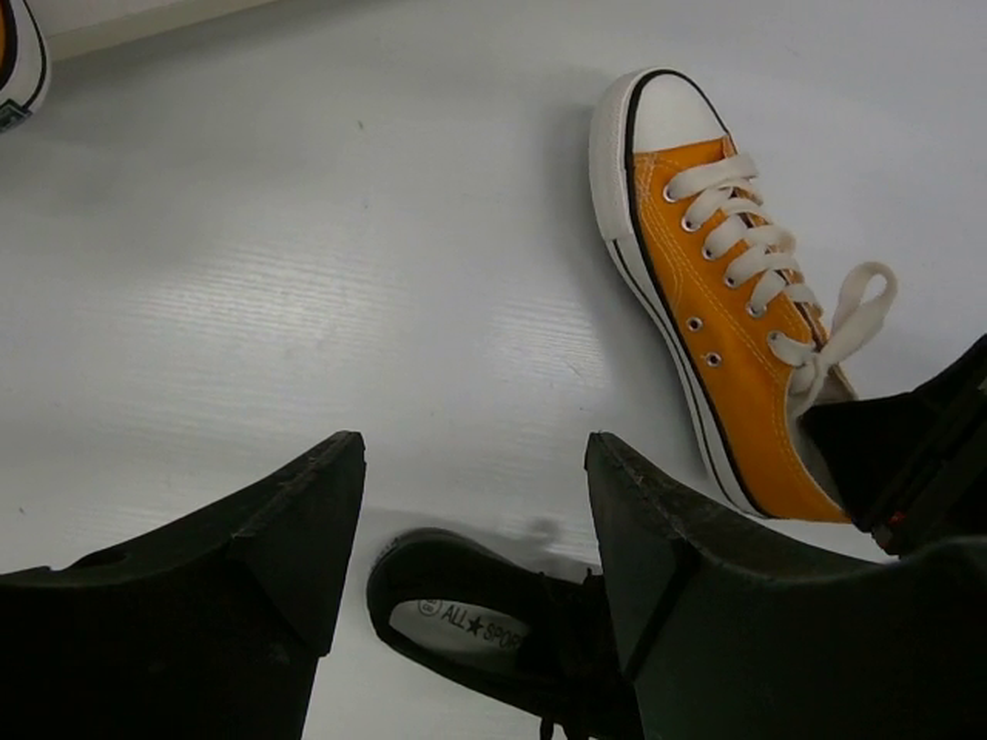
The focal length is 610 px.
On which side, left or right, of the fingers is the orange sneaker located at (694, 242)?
right
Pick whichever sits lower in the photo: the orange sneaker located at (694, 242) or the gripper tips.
the gripper tips
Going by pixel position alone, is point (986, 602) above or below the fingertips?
below
